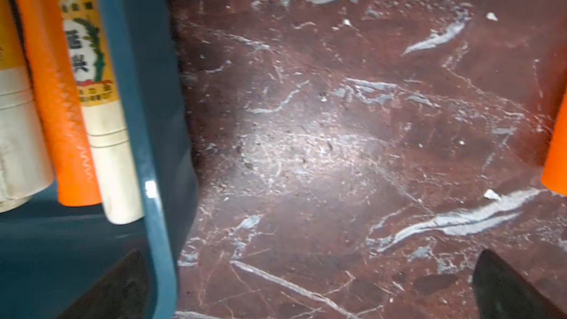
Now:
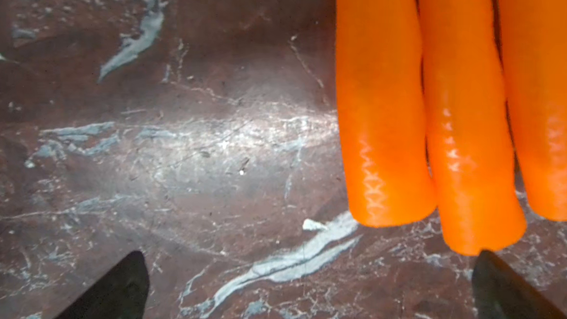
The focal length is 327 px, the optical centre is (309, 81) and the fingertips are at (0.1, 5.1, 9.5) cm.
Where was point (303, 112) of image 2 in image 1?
[521, 111]
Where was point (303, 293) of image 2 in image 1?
[461, 249]
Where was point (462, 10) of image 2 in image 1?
out of view
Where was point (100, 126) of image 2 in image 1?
[386, 85]
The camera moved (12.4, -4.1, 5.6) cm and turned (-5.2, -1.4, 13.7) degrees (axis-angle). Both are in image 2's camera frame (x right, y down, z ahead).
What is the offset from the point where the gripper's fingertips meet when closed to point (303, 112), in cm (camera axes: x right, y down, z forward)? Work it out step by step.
Same point in image 1: (521, 111)
Lens distortion: small
Without the rotation = (521, 111) rotated by (5.2, 1.4, -13.7) degrees = (531, 29)
Disparity in x = 531 - 303 = 228 px
Pixels from centre = 531 - 309 = 222 px
Depth = (focal length * move right - pixels from centre * move ahead) / disparity = (327 * 12.4 - 222 * 5.6) / 228 = (4054.8 - 1243.2) / 228 = 2811.6 / 228 = 12.3 cm
Right of the camera = (x - centre x) * depth / focal length = (303 - 309) * 12.3 / 327 = -0.2 cm
Down from the camera = (y - centre y) * depth / focal length = (112 - 81) * 12.3 / 327 = 1.2 cm
Offset = (right, down, depth) - fingertips = (-0.2, 1.2, 12.3) - (0.1, 5.1, 9.5) = (-0.3, -3.9, 2.8) cm
If I closed now, would that point be between the fingertips? no
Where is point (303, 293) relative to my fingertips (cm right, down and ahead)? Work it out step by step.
Same point in image 1: (461, 249)
Lens distortion: small
Without the rotation = (461, 249) rotated by (5.2, 1.4, -13.7) degrees = (496, 175)
Disparity in x = 496 - 303 = 193 px
Pixels from centre = 496 - 309 = 187 px
Depth = (focal length * move right - pixels from centre * move ahead) / disparity = (327 * 12.4 - 187 * 5.6) / 193 = (4054.8 - 1047.2) / 193 = 3007.6 / 193 = 15.6 cm
Right of the camera ≈ -0.3 cm
Down from the camera ≈ 9.5 cm
Offset = (right, down, depth) - fingertips = (-0.3, 9.5, 15.6) - (0.1, 5.1, 9.5) = (-0.4, 4.4, 6.1) cm
If I closed now, would that point be between the fingertips? no
